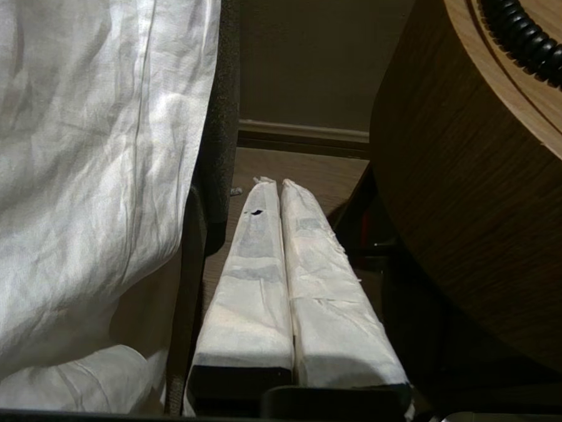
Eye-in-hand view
distance from camera to the spot at pixel (178, 26) (centimeters) ... 20.8
the spot at pixel (301, 89) observed depth (centimeters) ... 74.9
the spot at pixel (149, 383) distance to camera (centimeters) ... 22.6
farthest of the spot at pixel (17, 294) and the spot at pixel (189, 22) ... spot at pixel (189, 22)
estimated depth of the spot at pixel (452, 117) (centimeters) ... 24.5
